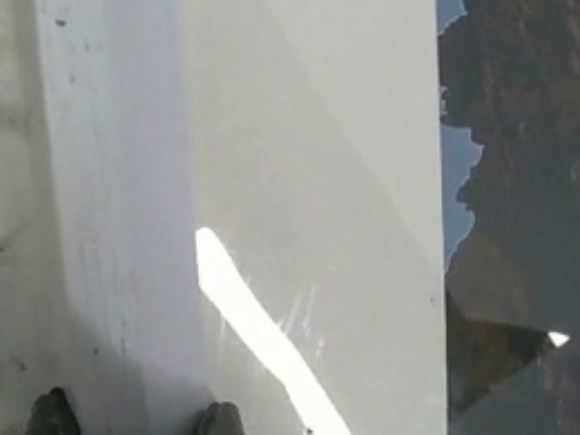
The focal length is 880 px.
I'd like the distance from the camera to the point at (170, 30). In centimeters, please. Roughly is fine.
Around 15 centimeters

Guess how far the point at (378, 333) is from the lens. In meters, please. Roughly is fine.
Around 0.17 meters

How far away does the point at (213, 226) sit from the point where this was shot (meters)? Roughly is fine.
Around 0.15 meters

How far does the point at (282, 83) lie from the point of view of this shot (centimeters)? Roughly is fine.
Around 15 centimeters

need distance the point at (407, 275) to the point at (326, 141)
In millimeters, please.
Around 30 millimeters

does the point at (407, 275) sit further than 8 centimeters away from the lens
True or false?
True

